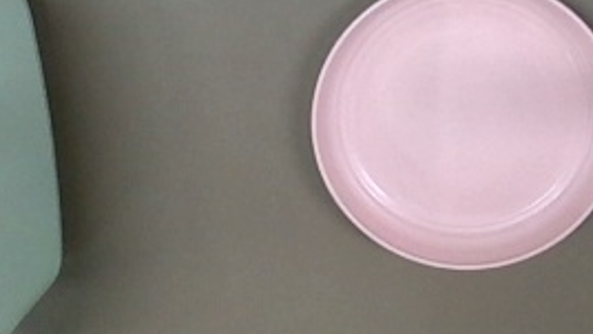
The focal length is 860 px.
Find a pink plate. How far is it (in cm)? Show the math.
Location: (470, 109)
Endpoints: (362, 16), (575, 228)
Apparent size = √((575 - 362)² + (228 - 16)²) = 301 px
Actual size ≈ 19.9 cm
Depth = focal length × actual size / apparent size = 860 × 19.9 / 301 = 56.9 cm
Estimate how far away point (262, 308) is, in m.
0.618
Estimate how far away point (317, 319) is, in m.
0.618
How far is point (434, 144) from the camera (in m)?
0.576
